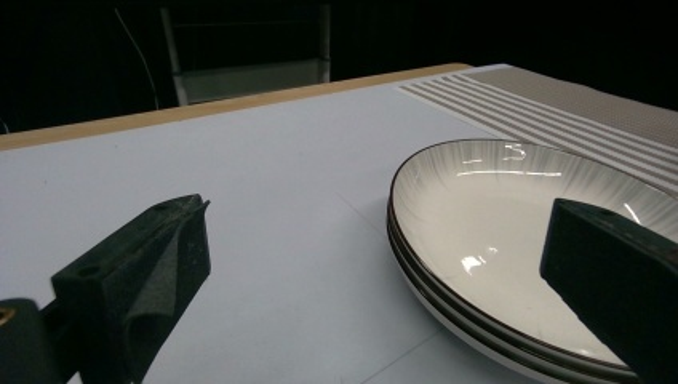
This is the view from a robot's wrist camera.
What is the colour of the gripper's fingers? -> Black
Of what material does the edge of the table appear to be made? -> Light-coloured wood
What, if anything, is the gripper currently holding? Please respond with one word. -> Nothing
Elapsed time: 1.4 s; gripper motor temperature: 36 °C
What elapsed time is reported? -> The reported elapsed time is 1.4 s.
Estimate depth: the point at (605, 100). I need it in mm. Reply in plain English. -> About 504 mm from the camera.
